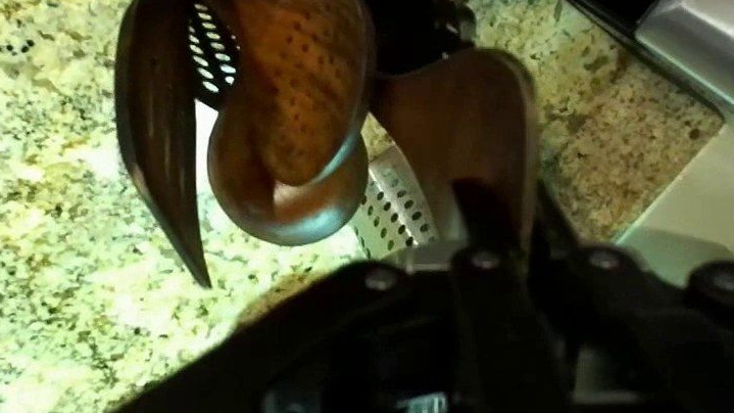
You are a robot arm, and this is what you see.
- 3D distance between the spot at (x=691, y=244) and the spot at (x=154, y=308): 0.447 m
- the spot at (x=246, y=249) camera range: 0.642 m
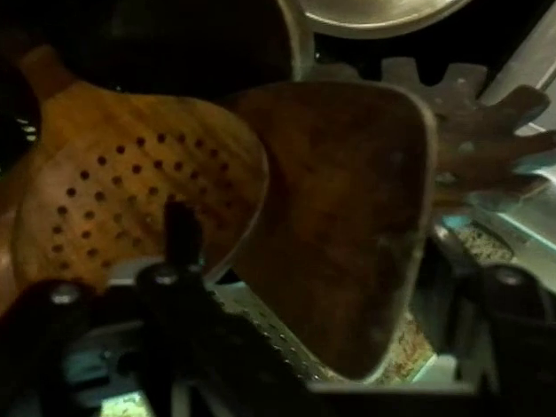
- 3D distance between the spot at (x=544, y=78) and the dark brown flat-headed spatula at (x=348, y=241): 0.281 m
- the spot at (x=319, y=244) camera range: 0.180 m
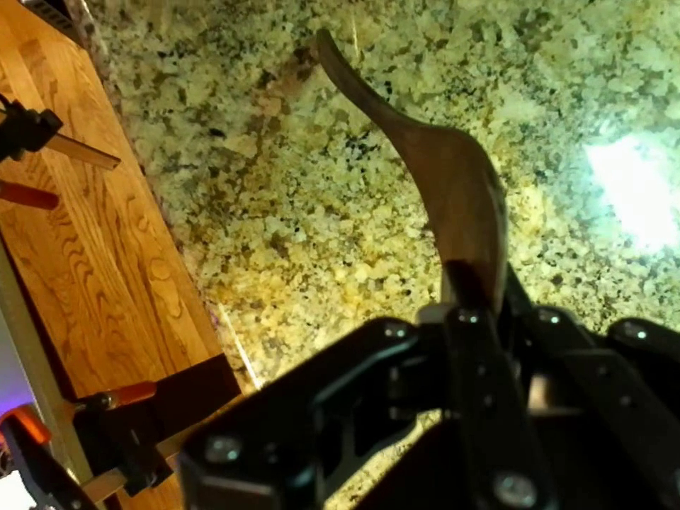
- 3D distance between the spot at (x=234, y=182) and the granite at (x=270, y=233): 0.048 m
- the spot at (x=234, y=182) camera range: 0.405 m
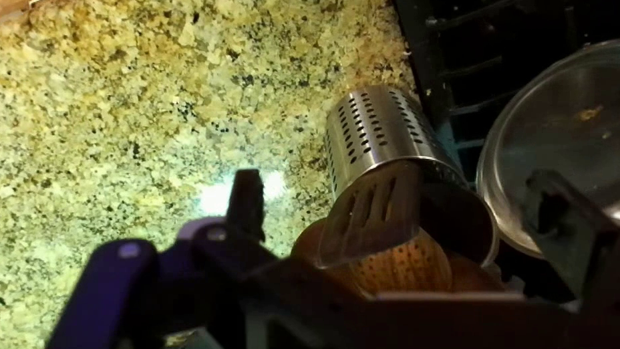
- 3D distance between the holder at (x=375, y=122) and the spot at (x=339, y=174): 0.067 m
- the holder at (x=375, y=122) camera range: 0.476 m
